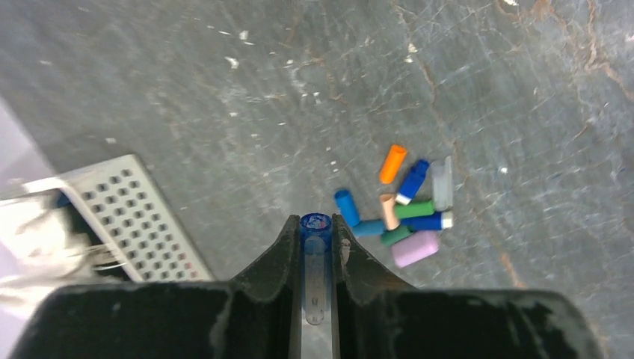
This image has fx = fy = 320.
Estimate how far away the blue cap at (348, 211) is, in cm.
29.5
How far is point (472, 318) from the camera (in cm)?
3.2
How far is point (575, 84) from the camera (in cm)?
19.5
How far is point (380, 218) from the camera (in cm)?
29.4
